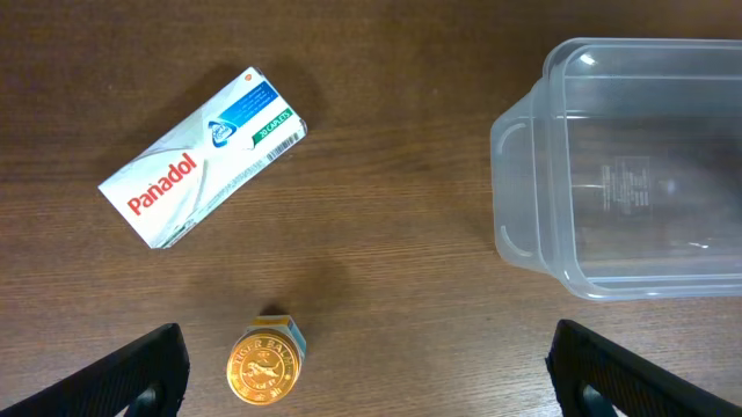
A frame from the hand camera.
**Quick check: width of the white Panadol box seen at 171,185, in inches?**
2.0 in

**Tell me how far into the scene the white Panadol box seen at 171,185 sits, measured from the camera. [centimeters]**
22.6 cm

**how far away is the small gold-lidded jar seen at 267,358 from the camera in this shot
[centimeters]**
20.4 cm

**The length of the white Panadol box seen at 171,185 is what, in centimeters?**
11.8 cm

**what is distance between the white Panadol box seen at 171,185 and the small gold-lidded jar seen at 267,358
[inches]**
4.6 in

